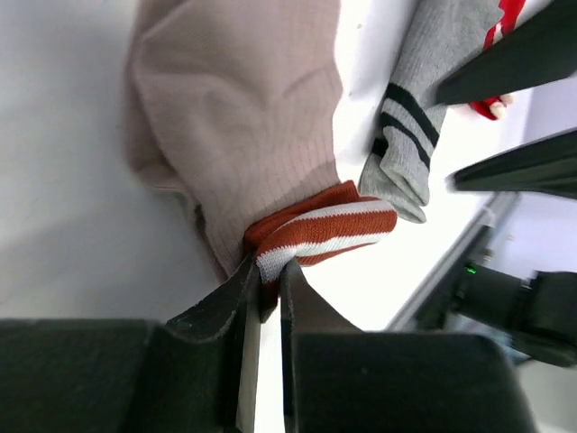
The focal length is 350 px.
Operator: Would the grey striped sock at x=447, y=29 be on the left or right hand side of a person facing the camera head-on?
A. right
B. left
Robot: B
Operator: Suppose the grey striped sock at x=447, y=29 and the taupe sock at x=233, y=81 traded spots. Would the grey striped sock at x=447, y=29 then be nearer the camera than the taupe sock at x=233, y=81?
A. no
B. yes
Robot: B
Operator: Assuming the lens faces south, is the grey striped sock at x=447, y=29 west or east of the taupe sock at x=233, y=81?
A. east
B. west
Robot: B
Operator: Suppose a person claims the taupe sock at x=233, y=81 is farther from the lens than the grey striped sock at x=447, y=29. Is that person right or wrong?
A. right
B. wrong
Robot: B
